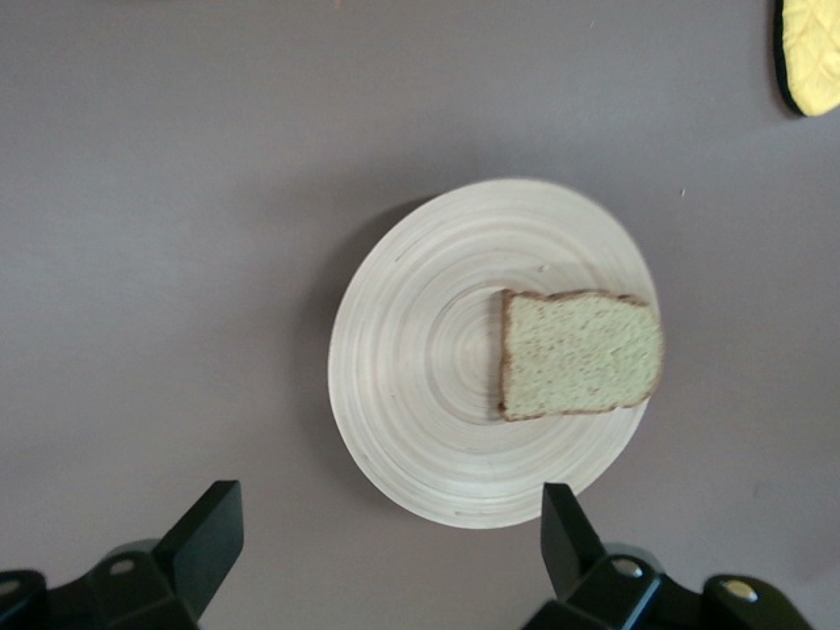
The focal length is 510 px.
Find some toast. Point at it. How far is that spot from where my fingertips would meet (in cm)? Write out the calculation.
Where the fingertips would meet: pixel (392, 513), depth ≈ 16.4 cm
Toast: pixel (579, 352), depth ≈ 44.4 cm
Forward = object depth − fingertip depth = 44.4 − 16.4 = 28.0 cm
Right of the fingertips ≈ 14.6 cm
Down from the fingertips ≈ -3.5 cm
Total distance = √(forward² + right² + down²) = √(28.0² + 14.6² + (-3.5)²) = 31.8 cm
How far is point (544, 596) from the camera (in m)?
0.55
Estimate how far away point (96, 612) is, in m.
0.10
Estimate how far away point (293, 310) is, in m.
0.41
